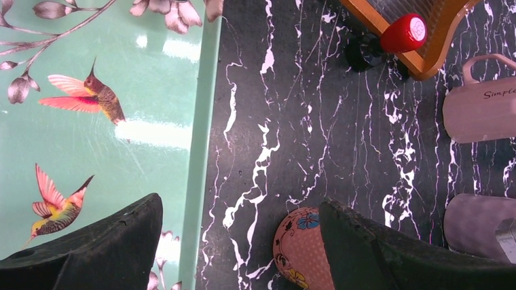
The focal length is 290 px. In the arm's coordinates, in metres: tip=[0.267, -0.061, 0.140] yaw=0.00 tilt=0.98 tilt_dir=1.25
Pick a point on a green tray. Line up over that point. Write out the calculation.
Green tray: pixel (140, 149)
Going straight down, the gripper lands at: (182, 189)
Error right in the picture: about -0.036 m
Error up in the picture: about 0.033 m
Picture right, in the arm's axes = (cos(yaw), sin(yaw)) = (cos(0.00), sin(0.00)) = (1.000, 0.000)
Picture up, in the arm's axes = (-sin(yaw), cos(yaw)) = (0.000, 1.000)
Move = error right * picture right + error up * picture up = -0.036 * (1.000, 0.000) + 0.033 * (0.000, 1.000) = (-0.036, 0.033) m
New position = tip + move = (0.267, -0.061) + (-0.036, 0.033) = (0.231, -0.028) m
Length of the move = sqrt((-0.036)^2 + 0.033^2) = 0.049 m
Lined up before moving (within 0.02 m)? 0.049 >= 0.02, so no
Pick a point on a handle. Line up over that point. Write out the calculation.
Handle: pixel (466, 69)
Going straight down, the gripper lands at: (182, 189)
Error right in the picture: about 0.401 m
Error up in the picture: about 0.166 m
Picture right, in the arm's axes = (cos(yaw), sin(yaw)) = (cos(0.00), sin(0.00)) = (1.000, 0.000)
Picture up, in the arm's axes = (-sin(yaw), cos(yaw)) = (0.000, 1.000)
Move = error right * picture right + error up * picture up = 0.401 * (1.000, 0.000) + 0.166 * (0.000, 1.000) = (0.401, 0.166) m
New position = tip + move = (0.267, -0.061) + (0.401, 0.166) = (0.668, 0.105) m
Length of the move = sqrt(0.401^2 + 0.166^2) = 0.434 m
Lined up before moving (within 0.02 m)? 0.434 >= 0.02, so no
